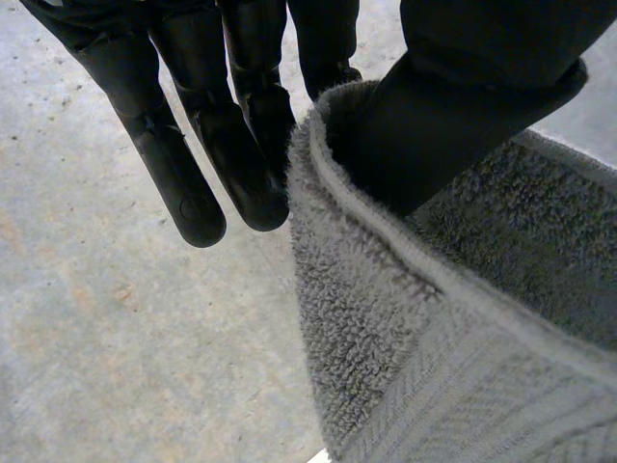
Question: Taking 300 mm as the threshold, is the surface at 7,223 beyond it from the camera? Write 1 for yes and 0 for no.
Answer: 1

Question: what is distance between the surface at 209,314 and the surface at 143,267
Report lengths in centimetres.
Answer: 14.2 cm

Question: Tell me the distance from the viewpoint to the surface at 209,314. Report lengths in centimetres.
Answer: 66.4 cm

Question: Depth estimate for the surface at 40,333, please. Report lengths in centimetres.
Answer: 59.3 cm

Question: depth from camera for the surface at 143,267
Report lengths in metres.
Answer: 0.656 m

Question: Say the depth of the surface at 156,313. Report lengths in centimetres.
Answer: 64.3 cm

